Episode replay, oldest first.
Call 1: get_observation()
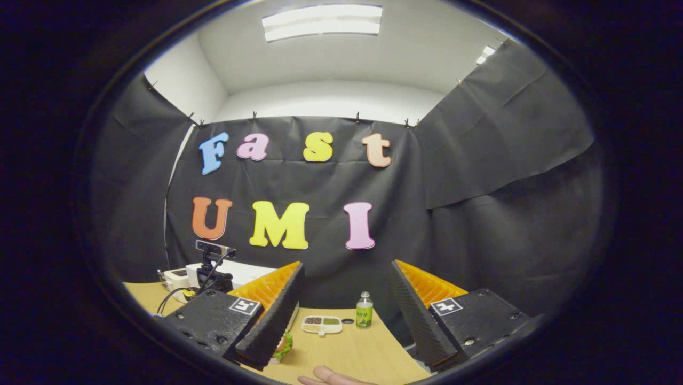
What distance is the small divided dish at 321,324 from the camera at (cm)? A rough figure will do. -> 51 cm
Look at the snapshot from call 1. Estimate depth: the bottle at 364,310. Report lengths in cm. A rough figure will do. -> 49 cm
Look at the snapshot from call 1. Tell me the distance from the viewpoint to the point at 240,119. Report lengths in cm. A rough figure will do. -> 101 cm
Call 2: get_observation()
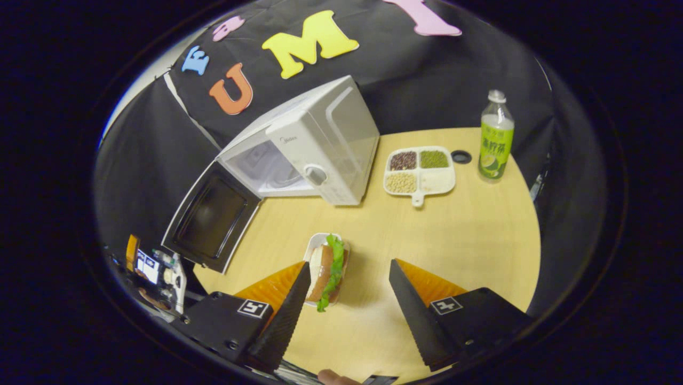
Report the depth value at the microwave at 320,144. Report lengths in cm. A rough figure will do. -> 24 cm
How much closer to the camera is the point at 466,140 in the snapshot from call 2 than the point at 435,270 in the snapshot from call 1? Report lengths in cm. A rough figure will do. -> 41 cm
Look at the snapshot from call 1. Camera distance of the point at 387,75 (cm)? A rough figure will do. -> 164 cm
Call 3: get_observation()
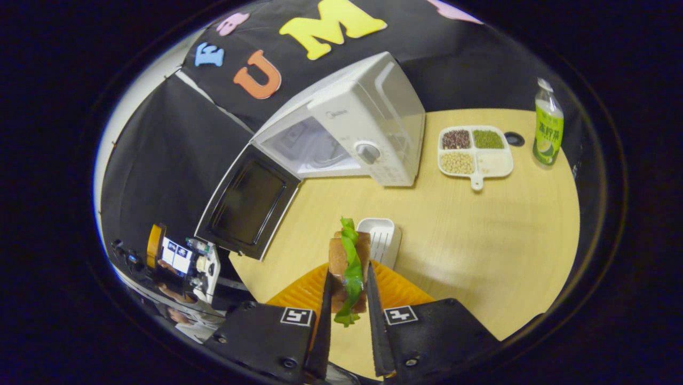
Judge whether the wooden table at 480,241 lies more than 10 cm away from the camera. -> Yes
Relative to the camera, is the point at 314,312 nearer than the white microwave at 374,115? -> Yes
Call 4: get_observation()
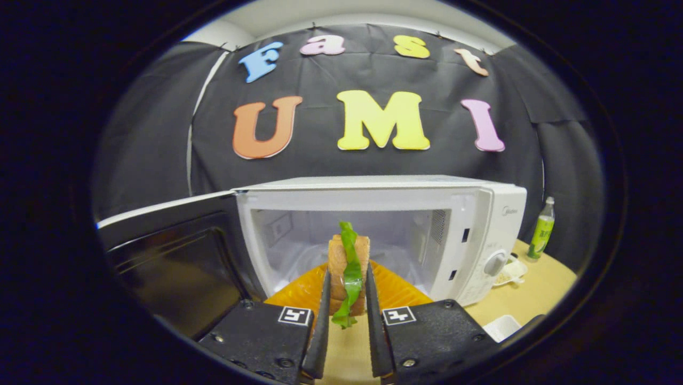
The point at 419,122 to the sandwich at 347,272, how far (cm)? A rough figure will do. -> 64 cm
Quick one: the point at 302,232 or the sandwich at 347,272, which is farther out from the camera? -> The point at 302,232
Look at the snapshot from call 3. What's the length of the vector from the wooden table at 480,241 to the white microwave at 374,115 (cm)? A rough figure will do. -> 25 cm
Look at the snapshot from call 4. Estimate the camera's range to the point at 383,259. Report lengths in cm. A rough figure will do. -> 37 cm
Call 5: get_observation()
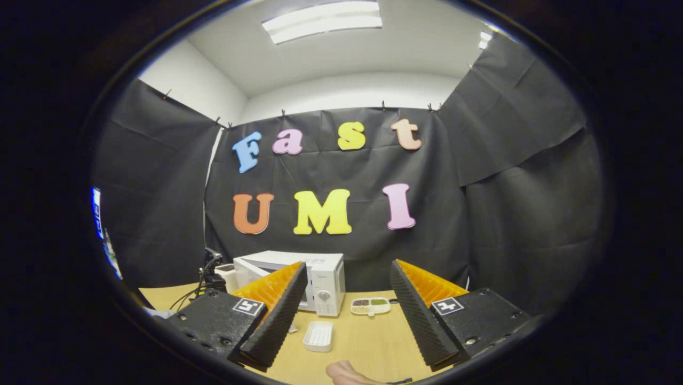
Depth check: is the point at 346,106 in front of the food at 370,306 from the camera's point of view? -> No
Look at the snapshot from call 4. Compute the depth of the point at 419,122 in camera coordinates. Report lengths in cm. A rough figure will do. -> 54 cm
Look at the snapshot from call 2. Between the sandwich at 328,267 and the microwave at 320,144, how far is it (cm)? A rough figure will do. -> 19 cm
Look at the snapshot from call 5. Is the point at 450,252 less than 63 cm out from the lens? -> No
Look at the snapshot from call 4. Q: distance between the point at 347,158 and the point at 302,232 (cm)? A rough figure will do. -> 32 cm
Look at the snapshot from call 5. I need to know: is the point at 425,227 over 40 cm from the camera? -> Yes
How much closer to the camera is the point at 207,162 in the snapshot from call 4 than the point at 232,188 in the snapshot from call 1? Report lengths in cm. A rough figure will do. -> 42 cm
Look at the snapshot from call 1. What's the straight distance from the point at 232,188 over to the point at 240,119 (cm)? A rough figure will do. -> 65 cm
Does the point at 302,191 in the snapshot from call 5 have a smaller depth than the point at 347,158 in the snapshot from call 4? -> No
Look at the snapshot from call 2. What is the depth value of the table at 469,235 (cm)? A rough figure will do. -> 22 cm
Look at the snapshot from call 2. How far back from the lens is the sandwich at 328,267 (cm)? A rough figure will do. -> 18 cm
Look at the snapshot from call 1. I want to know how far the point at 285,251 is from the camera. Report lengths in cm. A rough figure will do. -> 86 cm
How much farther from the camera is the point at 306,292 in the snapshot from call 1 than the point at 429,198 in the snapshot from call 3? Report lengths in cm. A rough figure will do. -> 50 cm
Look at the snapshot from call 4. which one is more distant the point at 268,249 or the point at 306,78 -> The point at 306,78
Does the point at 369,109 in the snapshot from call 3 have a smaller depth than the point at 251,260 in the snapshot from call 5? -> Yes
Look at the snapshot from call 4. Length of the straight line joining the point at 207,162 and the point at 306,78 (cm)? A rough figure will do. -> 55 cm
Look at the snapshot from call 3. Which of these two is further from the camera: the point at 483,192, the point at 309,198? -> The point at 309,198
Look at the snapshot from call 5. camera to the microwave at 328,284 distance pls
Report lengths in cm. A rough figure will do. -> 50 cm
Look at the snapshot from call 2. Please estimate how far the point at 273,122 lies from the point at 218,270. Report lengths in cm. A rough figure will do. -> 54 cm
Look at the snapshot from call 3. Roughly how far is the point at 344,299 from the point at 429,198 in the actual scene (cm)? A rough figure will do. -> 25 cm
